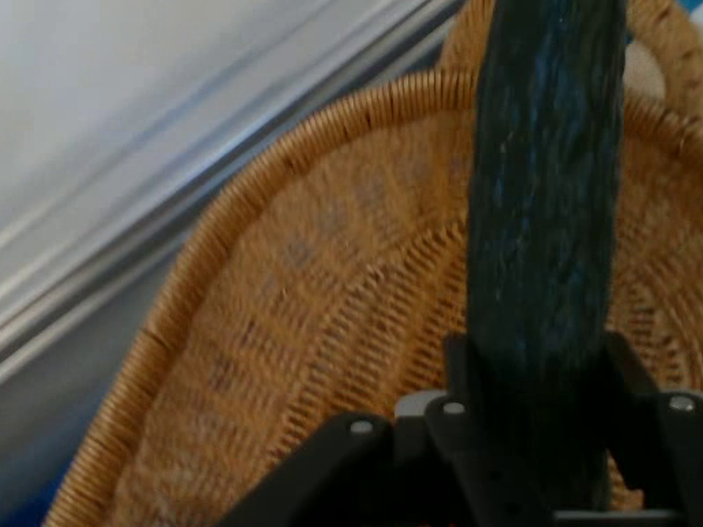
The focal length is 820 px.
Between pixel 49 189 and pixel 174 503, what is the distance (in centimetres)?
22.0

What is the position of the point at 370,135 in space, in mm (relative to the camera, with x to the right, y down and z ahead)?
(8, -57, 364)

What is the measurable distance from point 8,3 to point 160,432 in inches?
9.16

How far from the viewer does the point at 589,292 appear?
16.0 centimetres

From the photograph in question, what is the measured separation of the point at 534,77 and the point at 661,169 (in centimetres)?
20.9

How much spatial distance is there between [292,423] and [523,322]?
0.224 m

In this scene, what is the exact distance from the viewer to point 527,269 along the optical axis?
0.158 m

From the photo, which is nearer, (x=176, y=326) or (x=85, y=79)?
(x=176, y=326)

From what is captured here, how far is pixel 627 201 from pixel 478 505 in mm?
276

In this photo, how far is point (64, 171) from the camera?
0.482 metres

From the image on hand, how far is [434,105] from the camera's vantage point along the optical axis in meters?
0.358

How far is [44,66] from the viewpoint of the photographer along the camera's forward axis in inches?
17.72

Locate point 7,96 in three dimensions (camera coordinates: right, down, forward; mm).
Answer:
(-184, -90, 453)

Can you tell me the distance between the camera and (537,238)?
6.14 inches

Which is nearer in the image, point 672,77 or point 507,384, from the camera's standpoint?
point 507,384

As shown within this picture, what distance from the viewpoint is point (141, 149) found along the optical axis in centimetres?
47.8

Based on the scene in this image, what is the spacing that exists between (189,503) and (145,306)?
0.557 ft

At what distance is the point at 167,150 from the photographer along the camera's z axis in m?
0.475

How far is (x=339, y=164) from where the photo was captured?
367mm

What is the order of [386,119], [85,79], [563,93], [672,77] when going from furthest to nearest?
1. [85,79]
2. [386,119]
3. [672,77]
4. [563,93]

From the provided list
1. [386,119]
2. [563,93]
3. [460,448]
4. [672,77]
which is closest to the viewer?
[460,448]

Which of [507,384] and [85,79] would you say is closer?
[507,384]

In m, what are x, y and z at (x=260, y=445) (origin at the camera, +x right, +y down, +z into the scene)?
(-0.040, 0.079, 0.365)
